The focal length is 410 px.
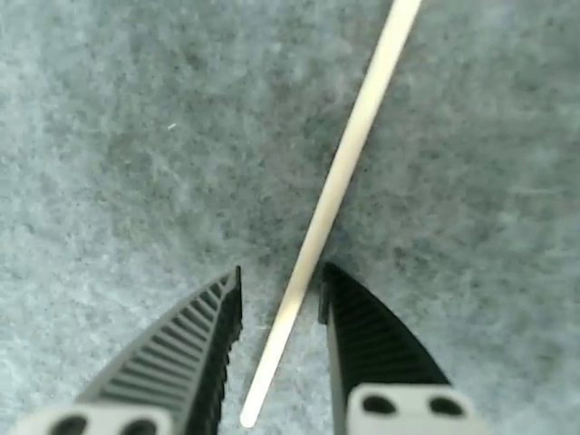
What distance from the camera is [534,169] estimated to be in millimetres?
112

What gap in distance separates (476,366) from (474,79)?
3.56 inches

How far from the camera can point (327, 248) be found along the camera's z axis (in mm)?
132

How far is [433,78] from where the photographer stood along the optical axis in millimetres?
109

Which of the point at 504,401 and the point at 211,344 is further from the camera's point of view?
the point at 504,401

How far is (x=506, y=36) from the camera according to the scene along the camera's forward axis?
0.338 feet

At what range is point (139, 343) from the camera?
0.093 metres

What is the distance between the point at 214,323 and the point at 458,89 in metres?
0.087

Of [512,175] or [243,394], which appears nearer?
[512,175]

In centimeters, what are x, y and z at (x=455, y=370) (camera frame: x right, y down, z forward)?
(5.8, 5.2, 13.7)

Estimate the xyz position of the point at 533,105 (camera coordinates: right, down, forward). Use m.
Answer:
(0.065, -0.028, 0.107)

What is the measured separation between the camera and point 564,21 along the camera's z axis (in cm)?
9.9

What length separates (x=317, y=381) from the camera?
0.156 meters

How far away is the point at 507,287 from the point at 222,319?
0.280ft

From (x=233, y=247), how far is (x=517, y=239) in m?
0.089

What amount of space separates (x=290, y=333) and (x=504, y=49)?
111 mm

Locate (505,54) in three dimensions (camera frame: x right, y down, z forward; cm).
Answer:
(5.6, -4.0, 10.4)

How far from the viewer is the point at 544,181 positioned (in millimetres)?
113

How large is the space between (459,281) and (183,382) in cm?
8.7

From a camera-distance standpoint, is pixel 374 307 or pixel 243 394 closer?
pixel 374 307

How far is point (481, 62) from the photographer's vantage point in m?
0.106
